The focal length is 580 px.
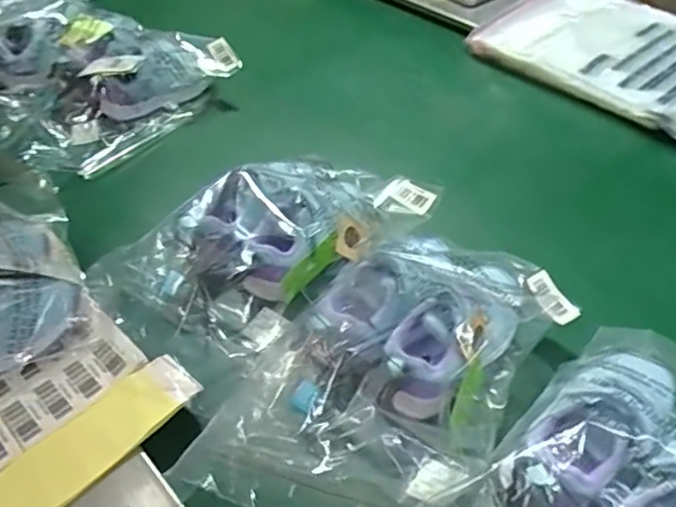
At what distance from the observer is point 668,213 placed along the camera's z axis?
690 mm

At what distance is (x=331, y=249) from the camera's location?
0.569 metres

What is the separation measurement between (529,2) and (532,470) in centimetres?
82.3

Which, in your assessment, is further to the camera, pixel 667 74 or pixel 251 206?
pixel 667 74

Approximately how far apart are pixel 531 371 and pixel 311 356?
19.3 cm

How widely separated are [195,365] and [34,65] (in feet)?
1.926

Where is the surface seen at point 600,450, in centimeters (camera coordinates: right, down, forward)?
(18.5, 13.9, 41.2)

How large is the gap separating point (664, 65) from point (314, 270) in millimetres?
625

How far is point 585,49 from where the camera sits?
0.852 metres

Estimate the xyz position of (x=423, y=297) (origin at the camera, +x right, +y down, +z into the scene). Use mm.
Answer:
(72, 37, 486)

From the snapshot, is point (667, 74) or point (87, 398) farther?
point (667, 74)

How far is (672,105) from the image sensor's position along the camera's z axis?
75.8cm

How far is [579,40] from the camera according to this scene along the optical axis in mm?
868

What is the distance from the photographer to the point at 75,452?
16.70 inches

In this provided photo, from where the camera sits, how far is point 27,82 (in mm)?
824

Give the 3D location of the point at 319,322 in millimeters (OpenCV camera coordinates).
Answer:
(-16, 58, 483)

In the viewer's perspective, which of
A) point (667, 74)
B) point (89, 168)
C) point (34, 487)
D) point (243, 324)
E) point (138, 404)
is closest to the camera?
point (34, 487)

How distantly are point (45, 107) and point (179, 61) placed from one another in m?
0.190

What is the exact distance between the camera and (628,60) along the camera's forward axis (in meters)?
0.835

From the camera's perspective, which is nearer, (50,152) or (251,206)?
(251,206)

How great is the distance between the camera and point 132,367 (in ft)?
1.540

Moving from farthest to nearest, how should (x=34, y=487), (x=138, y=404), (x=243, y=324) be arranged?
(x=243, y=324) → (x=138, y=404) → (x=34, y=487)

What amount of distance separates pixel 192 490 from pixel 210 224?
0.244 meters
